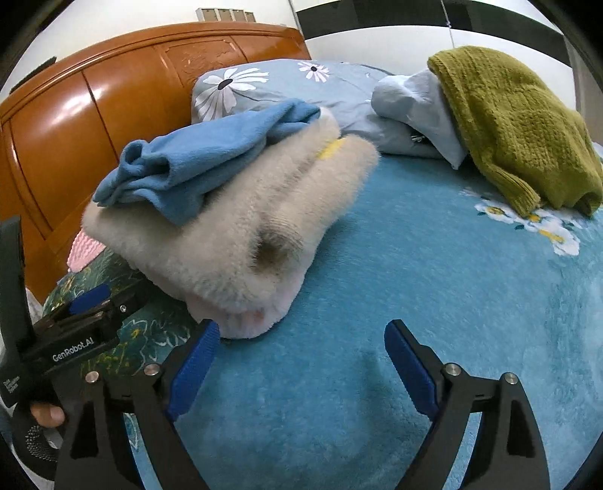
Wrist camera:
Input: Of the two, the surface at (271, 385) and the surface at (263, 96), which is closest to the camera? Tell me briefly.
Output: the surface at (271, 385)
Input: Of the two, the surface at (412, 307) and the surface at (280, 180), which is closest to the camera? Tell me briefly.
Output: the surface at (280, 180)
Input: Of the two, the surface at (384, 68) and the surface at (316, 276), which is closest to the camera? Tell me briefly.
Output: the surface at (316, 276)
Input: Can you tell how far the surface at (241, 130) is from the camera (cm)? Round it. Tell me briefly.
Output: Looks like 14 cm.
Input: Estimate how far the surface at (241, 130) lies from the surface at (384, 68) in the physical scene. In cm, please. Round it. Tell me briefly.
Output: Estimated: 162 cm.
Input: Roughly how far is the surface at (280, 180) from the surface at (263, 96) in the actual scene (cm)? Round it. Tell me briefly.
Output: About 45 cm, straight-line.
